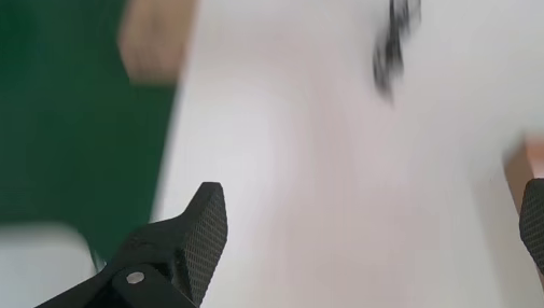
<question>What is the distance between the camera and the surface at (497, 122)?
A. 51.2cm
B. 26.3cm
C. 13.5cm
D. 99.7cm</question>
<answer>A.</answer>
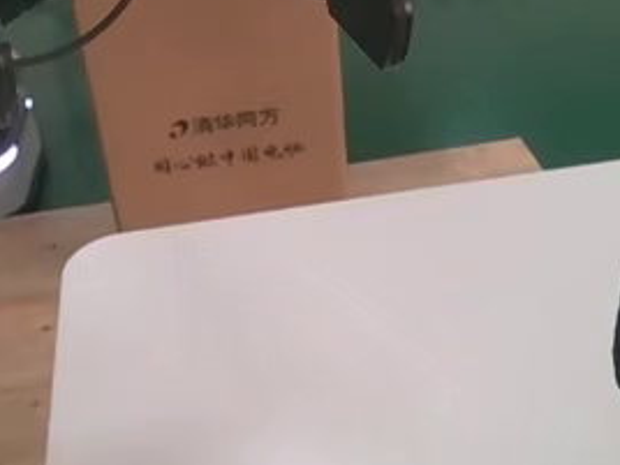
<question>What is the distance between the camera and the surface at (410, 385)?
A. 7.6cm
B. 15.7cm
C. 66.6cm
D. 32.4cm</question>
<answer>C.</answer>
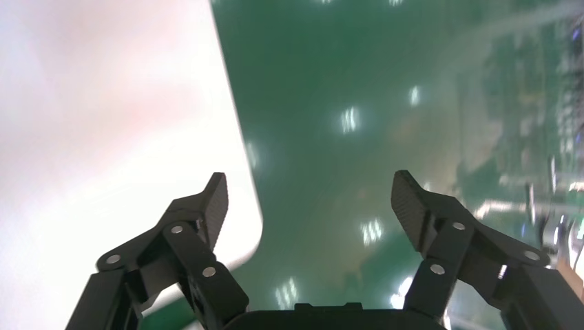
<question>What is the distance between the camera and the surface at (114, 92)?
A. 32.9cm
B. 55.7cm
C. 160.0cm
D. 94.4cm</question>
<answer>A.</answer>
